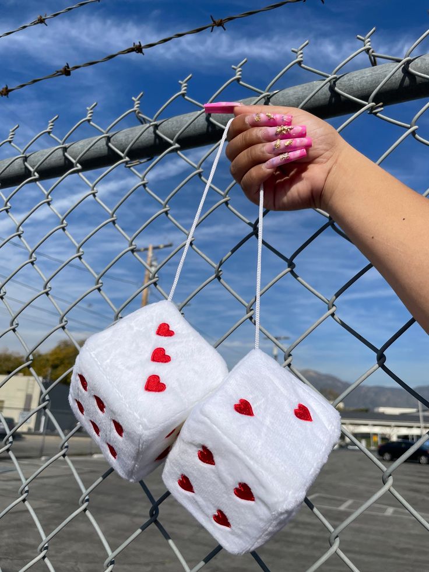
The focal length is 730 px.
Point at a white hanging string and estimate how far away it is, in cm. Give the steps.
Location: (198, 212)
Edges: (168, 299), (233, 118)
Apparent size = √((233 − 168)² + (299 − 118)²) = 192 px
Actual size ≈ 14.0 cm
Distance from the camera = focal length × actual size ÷ apparent size = 730 × 14.0 ÷ 192 = 53.2 cm
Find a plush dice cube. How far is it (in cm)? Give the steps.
Location: (252, 453)
Edges: (210, 532), (294, 376)
Apparent size = √((294 − 210)² + (532 − 376)²) = 177 px
Actual size ≈ 10.8 cm
Distance from the camera = focal length × actual size ÷ apparent size = 730 × 10.8 ÷ 177 = 44.5 cm
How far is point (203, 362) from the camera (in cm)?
48.9
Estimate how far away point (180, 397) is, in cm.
47.1
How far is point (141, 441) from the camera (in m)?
0.47
